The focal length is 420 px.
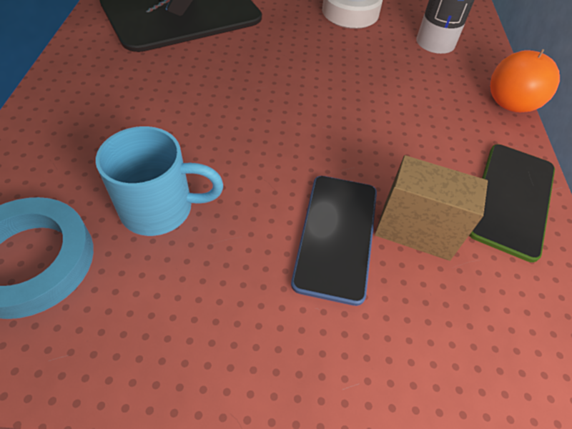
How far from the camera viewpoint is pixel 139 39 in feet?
1.976

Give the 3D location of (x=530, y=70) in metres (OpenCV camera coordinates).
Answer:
(0.296, -0.174, 0.513)

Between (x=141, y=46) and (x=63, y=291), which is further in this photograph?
(x=141, y=46)

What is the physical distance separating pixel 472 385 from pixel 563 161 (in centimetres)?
94.1

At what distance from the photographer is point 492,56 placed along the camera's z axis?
64.5cm

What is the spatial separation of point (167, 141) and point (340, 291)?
0.711 ft

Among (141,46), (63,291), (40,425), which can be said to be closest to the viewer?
(40,425)

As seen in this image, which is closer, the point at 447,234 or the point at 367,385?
the point at 367,385

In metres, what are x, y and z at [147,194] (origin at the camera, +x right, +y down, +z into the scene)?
(-0.122, -0.018, 0.373)

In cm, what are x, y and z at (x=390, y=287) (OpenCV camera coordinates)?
(9.9, 6.9, 40.4)

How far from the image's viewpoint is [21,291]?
14.02 inches

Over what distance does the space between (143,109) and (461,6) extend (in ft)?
1.479

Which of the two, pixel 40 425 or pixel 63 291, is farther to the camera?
pixel 63 291

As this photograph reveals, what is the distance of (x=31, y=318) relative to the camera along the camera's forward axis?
0.367 meters

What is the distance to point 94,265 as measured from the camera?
1.314 ft

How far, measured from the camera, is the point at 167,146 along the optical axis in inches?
16.29

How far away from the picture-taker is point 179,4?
40.6cm

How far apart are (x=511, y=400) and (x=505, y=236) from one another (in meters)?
0.163

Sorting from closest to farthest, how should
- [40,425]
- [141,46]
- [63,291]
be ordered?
1. [40,425]
2. [63,291]
3. [141,46]

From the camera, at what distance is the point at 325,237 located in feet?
1.389

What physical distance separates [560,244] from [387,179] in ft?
0.627

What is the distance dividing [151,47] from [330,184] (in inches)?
13.54

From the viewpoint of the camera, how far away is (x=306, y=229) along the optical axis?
0.428 metres
